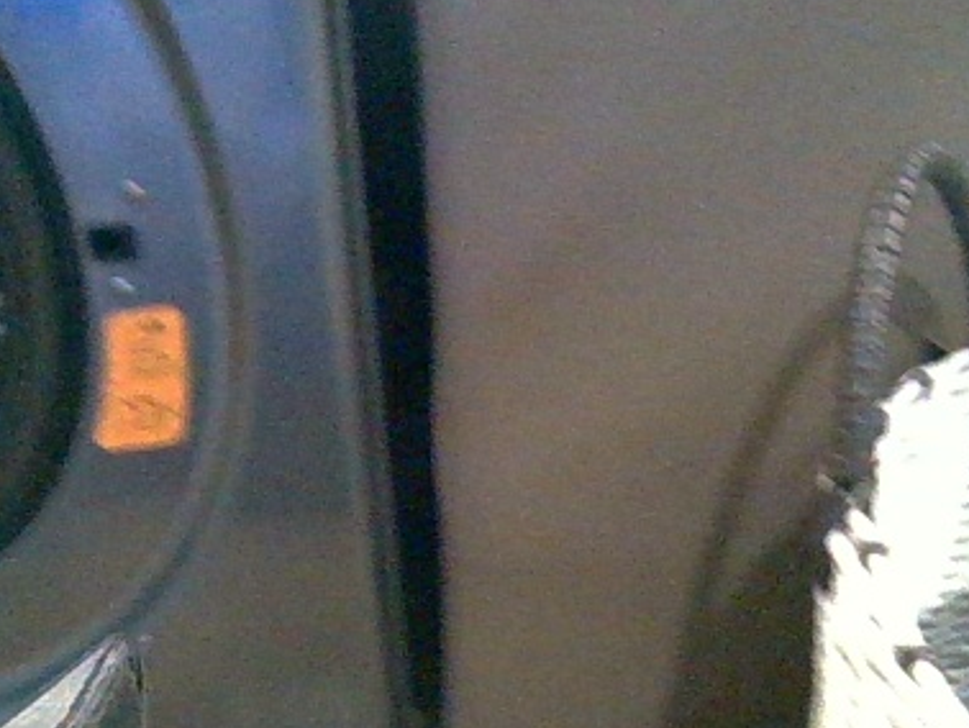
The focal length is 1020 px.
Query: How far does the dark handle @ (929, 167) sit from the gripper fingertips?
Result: 10.2 in
